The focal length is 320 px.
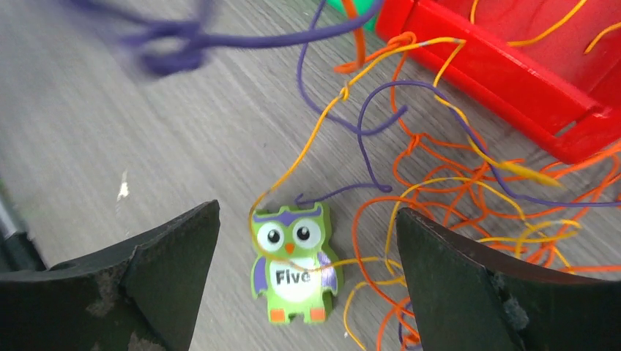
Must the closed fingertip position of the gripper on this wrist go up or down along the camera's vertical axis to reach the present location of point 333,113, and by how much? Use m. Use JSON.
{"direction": "up", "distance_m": 0.058}

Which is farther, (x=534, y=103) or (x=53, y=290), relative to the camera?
(x=534, y=103)

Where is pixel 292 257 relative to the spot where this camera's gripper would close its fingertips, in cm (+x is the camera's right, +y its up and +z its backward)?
(-0.9, -3.1, -3.9)

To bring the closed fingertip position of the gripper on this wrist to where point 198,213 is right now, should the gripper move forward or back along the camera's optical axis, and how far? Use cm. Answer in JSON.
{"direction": "back", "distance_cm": 2.3}

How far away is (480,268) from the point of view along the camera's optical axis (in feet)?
0.253

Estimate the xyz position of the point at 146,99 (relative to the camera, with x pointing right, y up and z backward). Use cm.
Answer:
(-13.1, 6.1, -24.8)

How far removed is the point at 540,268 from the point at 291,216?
0.432ft

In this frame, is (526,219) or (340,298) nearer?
(526,219)

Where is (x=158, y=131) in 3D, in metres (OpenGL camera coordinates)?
(-0.118, 0.034, -0.242)

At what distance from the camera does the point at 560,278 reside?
0.065m

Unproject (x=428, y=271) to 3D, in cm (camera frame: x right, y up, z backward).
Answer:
(4.0, -3.3, -10.9)

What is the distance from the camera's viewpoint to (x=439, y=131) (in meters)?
0.189

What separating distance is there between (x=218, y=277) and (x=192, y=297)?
0.106m

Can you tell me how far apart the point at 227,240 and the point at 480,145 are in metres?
0.173

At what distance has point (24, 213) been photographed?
0.274 m

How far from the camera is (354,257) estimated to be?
7.77 inches

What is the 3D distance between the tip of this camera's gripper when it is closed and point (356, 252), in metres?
0.063

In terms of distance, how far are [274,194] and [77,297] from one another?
0.508ft

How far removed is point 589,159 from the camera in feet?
0.486

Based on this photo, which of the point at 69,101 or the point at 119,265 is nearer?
the point at 119,265

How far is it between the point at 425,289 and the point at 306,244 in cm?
8.6

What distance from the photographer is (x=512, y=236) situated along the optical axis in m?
0.175

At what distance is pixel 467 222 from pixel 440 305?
0.097 meters

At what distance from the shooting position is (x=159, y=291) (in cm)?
9.3

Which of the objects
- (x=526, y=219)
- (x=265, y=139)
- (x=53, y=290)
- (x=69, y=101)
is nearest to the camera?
(x=53, y=290)

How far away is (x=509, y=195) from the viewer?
0.579 ft

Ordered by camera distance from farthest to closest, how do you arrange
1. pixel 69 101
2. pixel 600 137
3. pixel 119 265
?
pixel 69 101 > pixel 600 137 > pixel 119 265
